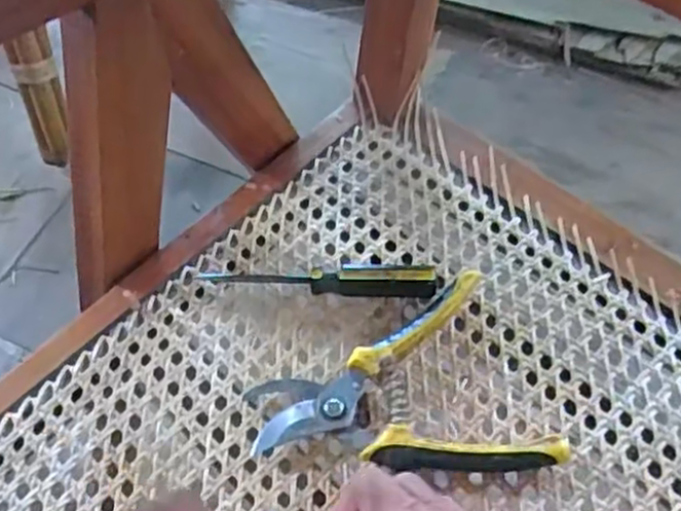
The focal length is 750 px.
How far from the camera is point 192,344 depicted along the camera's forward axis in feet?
1.67

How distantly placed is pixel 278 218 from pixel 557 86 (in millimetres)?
812

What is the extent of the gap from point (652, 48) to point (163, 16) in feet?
3.37

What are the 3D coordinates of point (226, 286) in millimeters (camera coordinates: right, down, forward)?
(-81, 22, 531)

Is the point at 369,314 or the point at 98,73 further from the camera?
the point at 369,314

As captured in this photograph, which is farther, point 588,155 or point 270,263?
point 588,155

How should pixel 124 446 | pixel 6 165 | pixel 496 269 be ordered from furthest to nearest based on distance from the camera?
1. pixel 6 165
2. pixel 496 269
3. pixel 124 446

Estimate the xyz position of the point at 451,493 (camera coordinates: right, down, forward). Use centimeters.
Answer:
(6.6, 14.2, 44.7)

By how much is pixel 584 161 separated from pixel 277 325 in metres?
0.80

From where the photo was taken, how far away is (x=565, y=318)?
20.16 inches

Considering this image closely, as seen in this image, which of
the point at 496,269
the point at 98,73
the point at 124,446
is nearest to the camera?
the point at 98,73

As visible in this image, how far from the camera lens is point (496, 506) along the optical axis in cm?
44.3

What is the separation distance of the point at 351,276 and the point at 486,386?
115 millimetres

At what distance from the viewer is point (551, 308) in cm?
51.6

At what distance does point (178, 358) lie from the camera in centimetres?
50.2

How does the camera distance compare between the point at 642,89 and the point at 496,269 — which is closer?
the point at 496,269

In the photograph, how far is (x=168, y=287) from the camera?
1.746 feet

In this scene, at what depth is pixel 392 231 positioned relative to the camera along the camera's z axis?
21.83 inches

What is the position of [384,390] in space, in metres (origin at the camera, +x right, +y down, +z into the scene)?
(0.028, 0.086, 0.480)

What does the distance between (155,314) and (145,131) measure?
5.00 inches

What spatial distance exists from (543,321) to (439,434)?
109 millimetres

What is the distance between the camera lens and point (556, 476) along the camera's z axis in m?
0.45

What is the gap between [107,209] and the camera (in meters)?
0.49
